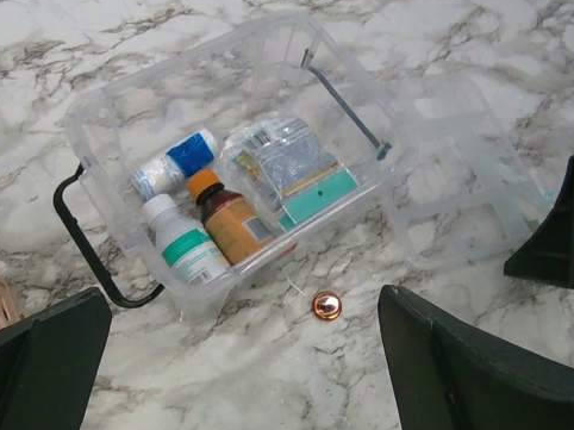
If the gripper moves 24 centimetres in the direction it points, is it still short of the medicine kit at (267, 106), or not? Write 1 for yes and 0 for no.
1
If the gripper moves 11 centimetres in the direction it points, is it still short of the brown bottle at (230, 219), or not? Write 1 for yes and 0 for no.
1
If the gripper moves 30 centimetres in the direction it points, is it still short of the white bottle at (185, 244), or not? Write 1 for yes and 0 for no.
0
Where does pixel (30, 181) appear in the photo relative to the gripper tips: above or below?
Pixel (30, 181) appears above the gripper tips in the photo.
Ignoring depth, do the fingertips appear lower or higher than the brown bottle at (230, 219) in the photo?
The fingertips are lower in the photo.
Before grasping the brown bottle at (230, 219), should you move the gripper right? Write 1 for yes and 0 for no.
0
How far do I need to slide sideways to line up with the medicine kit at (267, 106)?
Approximately 0.012 metres to the right.
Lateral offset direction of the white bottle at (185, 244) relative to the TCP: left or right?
Left for the white bottle at (185, 244).
